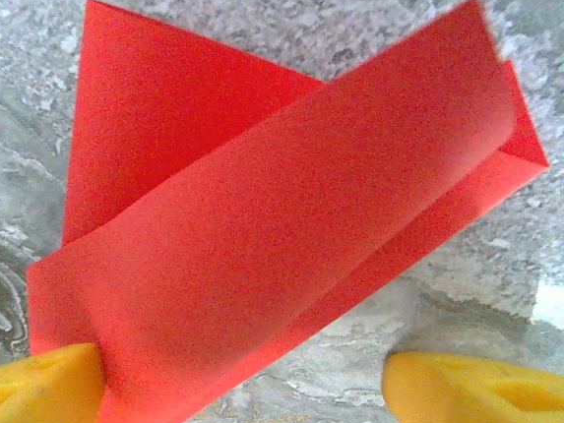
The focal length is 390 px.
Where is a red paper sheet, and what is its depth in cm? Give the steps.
Pixel: (247, 195)
Endpoints: (142, 17), (344, 312)
Apparent size = √((344 − 142)² + (312 − 17)²) = 358 px
True size ≈ 6.9 cm
Depth = focal length × true size / apparent size = 390 × 6.9 / 358 = 7.5 cm
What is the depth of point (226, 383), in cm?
9.5
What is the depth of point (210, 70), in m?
0.07
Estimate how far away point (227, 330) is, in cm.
8.2
